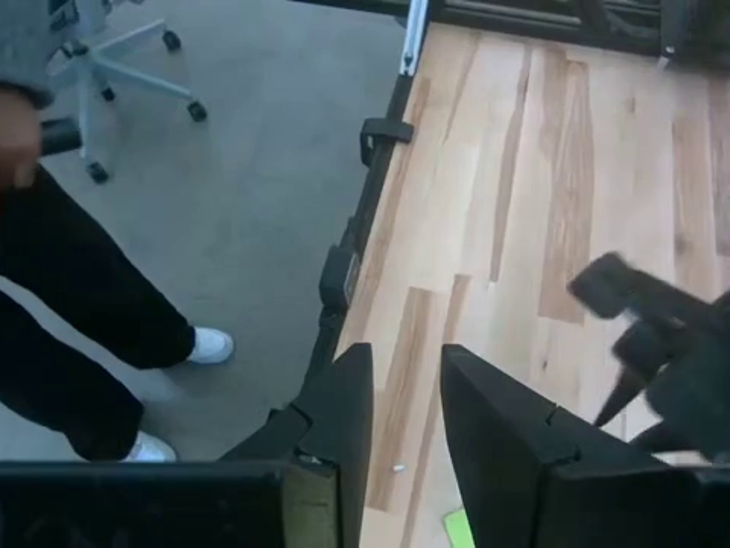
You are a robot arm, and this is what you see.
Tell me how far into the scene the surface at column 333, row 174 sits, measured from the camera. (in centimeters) About 162.0 cm.
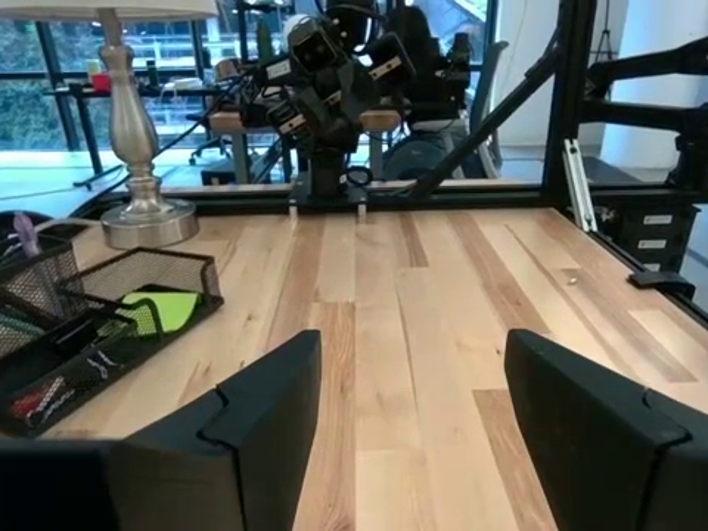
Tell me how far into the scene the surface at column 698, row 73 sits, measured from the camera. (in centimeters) About 71.3 cm.
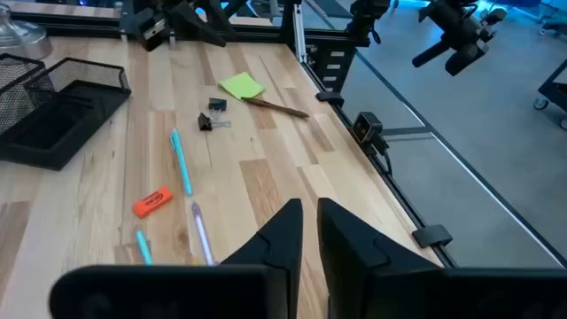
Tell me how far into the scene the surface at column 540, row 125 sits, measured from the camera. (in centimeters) About 263.4 cm.
